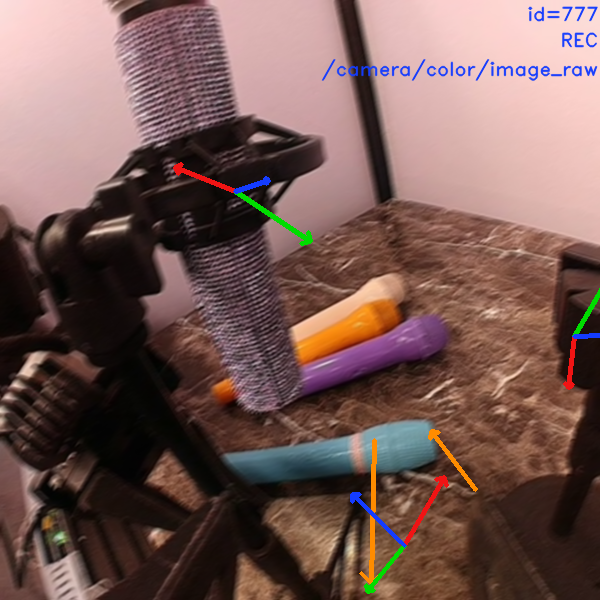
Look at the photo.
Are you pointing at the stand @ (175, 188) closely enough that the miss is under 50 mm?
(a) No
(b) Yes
(a) No
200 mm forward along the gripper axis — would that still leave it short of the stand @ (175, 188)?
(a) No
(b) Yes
(a) No
